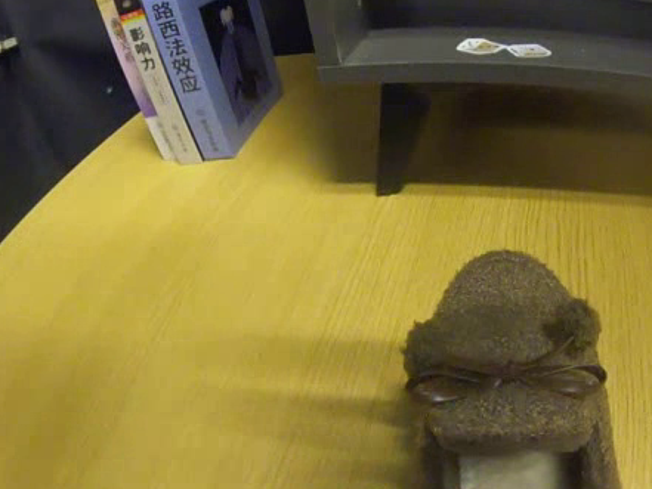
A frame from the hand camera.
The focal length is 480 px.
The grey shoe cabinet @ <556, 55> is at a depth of 24.9 cm.
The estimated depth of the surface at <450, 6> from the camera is 35.9 cm.
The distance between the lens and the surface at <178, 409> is 26.1 cm.
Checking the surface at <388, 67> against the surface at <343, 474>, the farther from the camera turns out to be the surface at <388, 67>.
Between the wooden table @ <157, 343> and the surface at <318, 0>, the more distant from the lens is the wooden table @ <157, 343>.
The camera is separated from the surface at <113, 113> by 80.3 cm.
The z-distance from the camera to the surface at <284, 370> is 26.5 cm.
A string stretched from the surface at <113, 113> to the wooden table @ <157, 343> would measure 67.5 cm.
